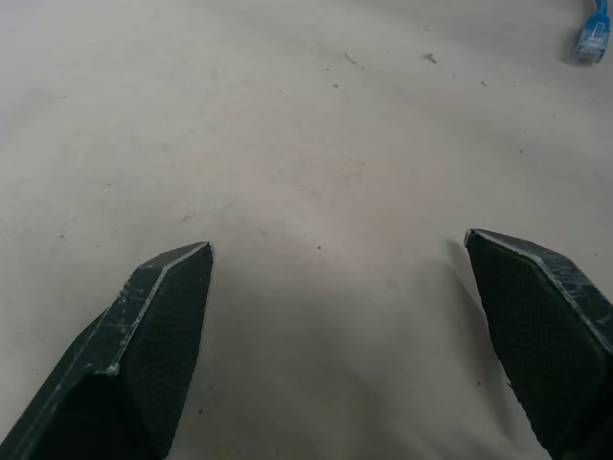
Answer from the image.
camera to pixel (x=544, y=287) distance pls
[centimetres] 6.8 centimetres.
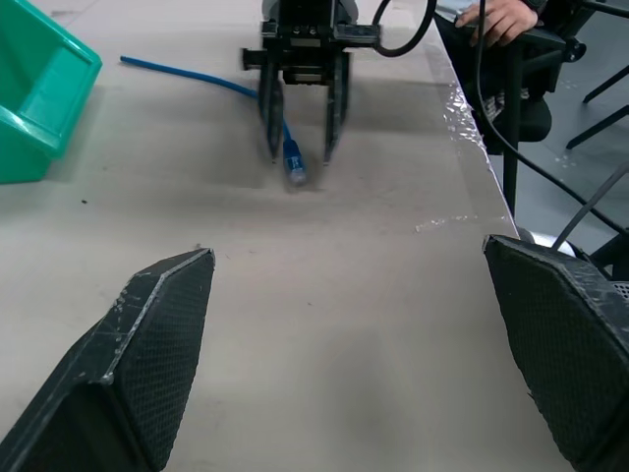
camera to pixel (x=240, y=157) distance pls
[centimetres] 23.8 centimetres.
